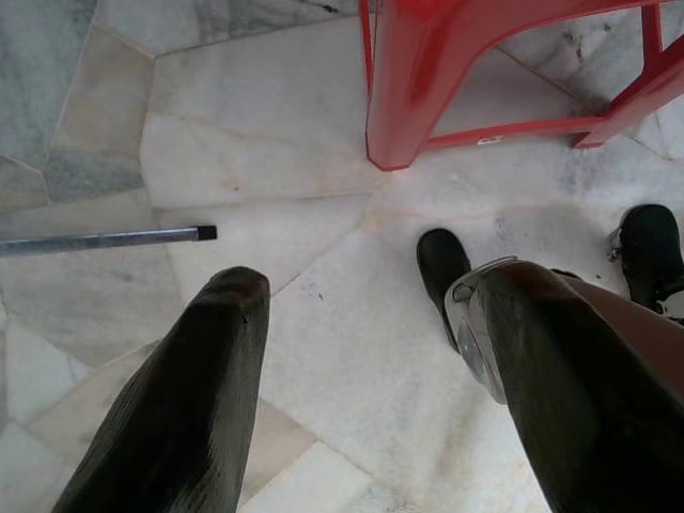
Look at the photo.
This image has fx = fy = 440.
<question>How far is the spot at 347,130 from where the picture was taken?
(1) 64.1 cm
(2) 167.1 cm
(3) 269.9 cm
(4) 103.5 cm</question>
<answer>1</answer>
<question>How far is the spot at 18,187 from where the picture was taken?
(1) 71.0 cm
(2) 46.9 cm</question>
<answer>1</answer>
<question>How far is the spot at 288,290 from where the picture was taken?
(1) 191.7 cm
(2) 95.6 cm
(3) 67.5 cm
(4) 135.4 cm</question>
<answer>3</answer>
<question>How far is the spot at 187,237 from where the picture was taken?
(1) 89.1 cm
(2) 63.6 cm</question>
<answer>2</answer>
<question>How far is the spot at 397,300 from where the picture was taken?
(1) 128.4 cm
(2) 66.1 cm</question>
<answer>2</answer>
<question>How far is the spot at 234,343 from where the picture was taken?
(1) 2.7 cm
(2) 1.7 cm
(3) 4.4 cm
(4) 7.0 cm</question>
<answer>4</answer>
